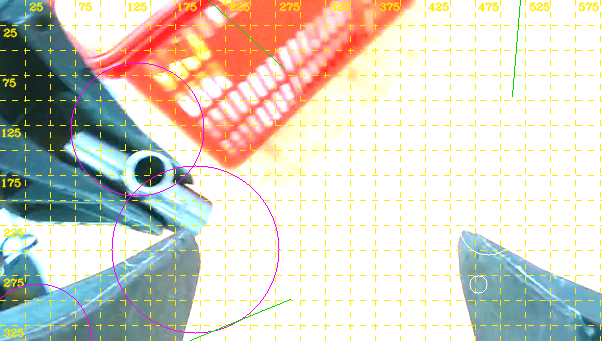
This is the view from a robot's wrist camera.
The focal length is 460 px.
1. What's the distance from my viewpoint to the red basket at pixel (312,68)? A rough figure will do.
I'd estimate 592 mm.
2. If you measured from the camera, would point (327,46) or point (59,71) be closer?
Point (59,71) is nearer the lens.
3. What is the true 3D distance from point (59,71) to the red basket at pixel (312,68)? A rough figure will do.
They're about 391 mm apart.
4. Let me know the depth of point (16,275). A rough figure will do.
604 mm, roughly.
